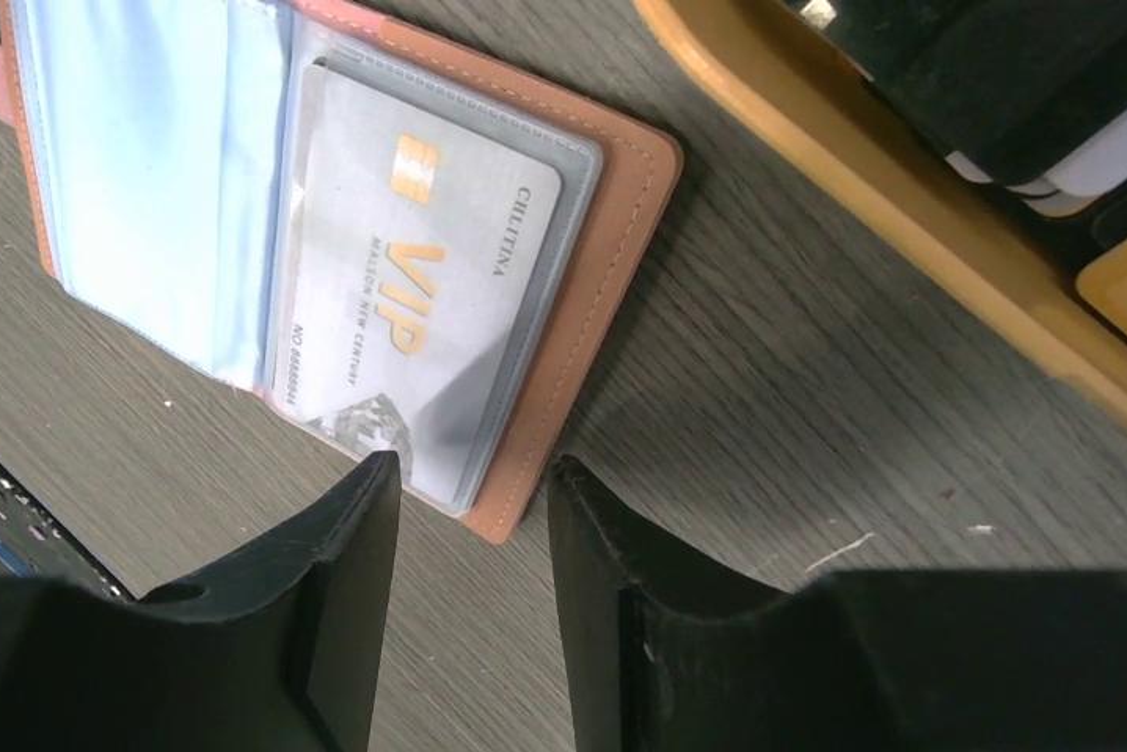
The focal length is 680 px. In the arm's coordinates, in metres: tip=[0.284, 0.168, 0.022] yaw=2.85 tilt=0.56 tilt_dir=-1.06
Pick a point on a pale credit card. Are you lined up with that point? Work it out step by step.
Pale credit card: pixel (424, 204)
Spot straight below the gripper: (475, 460)
Error right in the image: about -0.009 m
Error up in the image: about 0.057 m
Image right, in the arm's axes = (cos(yaw), sin(yaw)) = (cos(2.85), sin(2.85)) = (-0.958, 0.287)
Image up, in the arm's axes = (-sin(yaw), cos(yaw)) = (-0.287, -0.958)
Move = error right * image right + error up * image up = -0.009 * (-0.958, 0.287) + 0.057 * (-0.287, -0.958) = (-0.008, -0.057) m
Target = tip + move = (0.284, 0.168) + (-0.008, -0.057) = (0.276, 0.111) m
Distance to move = sqrt((-0.008)^2 + (-0.057)^2) = 0.058 m
Lined up (within 0.02 m)? 0.058 >= 0.02, so no
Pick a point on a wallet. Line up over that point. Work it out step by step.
Wallet: pixel (346, 208)
Spot straight below the gripper: (475, 460)
Error right in the image: about -0.027 m
Error up in the image: about 0.055 m
Image right, in the arm's axes = (cos(yaw), sin(yaw)) = (cos(2.85), sin(2.85)) = (-0.958, 0.287)
Image up, in the arm's axes = (-sin(yaw), cos(yaw)) = (-0.287, -0.958)
Move = error right * image right + error up * image up = -0.027 * (-0.958, 0.287) + 0.055 * (-0.287, -0.958) = (0.010, -0.060) m
Target = tip + move = (0.284, 0.168) + (0.010, -0.060) = (0.294, 0.108) m
Distance to move = sqrt(0.010^2 + (-0.060)^2) = 0.061 m
Lined up already (within 0.02 m)? 0.061 >= 0.02, so no
